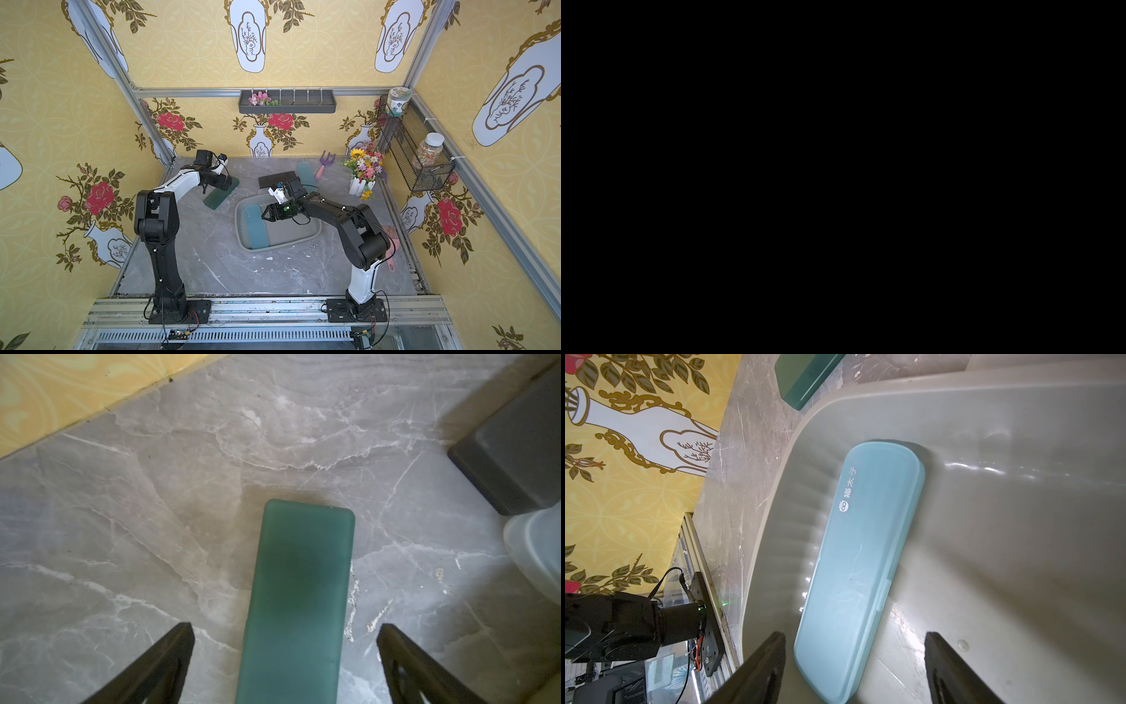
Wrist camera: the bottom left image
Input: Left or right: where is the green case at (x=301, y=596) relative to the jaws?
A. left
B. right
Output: B
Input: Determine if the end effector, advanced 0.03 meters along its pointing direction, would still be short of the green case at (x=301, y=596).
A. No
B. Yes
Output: B
